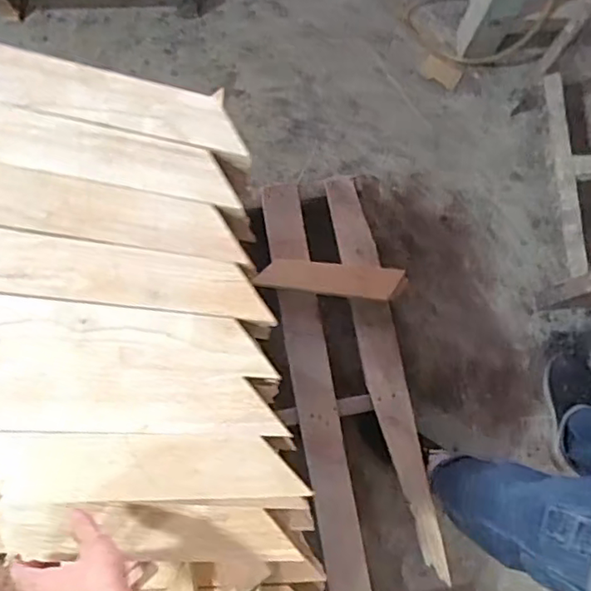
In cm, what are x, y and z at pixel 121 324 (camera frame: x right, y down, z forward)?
(-16.3, 2.7, 56.0)

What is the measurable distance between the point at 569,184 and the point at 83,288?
38.13 inches

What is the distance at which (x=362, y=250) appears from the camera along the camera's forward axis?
1178mm

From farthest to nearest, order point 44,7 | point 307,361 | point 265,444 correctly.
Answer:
point 44,7
point 307,361
point 265,444

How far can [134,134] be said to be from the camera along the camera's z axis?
0.595 m

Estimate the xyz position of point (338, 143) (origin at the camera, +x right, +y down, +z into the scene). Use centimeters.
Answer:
(9.6, -33.9, 134.5)

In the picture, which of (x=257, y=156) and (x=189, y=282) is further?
(x=257, y=156)

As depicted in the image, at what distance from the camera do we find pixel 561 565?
0.559m

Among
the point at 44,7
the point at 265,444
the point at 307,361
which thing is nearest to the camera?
the point at 265,444

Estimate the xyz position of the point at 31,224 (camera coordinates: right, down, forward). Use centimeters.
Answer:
(-25.5, -6.9, 57.4)

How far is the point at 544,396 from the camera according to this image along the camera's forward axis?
1.260 metres

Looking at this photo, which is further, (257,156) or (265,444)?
(257,156)

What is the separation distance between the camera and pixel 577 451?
3.458 ft

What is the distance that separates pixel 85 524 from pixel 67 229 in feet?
0.882

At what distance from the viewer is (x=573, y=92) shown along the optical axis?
4.544 ft

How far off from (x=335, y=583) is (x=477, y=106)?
1.051 meters

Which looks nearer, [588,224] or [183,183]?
[183,183]

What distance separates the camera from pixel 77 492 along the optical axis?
0.533m

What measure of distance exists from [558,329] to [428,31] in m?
0.730

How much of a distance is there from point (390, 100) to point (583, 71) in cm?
44.7

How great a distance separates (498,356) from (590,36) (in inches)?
30.27

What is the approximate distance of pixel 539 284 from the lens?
1.307 metres

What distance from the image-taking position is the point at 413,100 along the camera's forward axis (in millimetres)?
1383
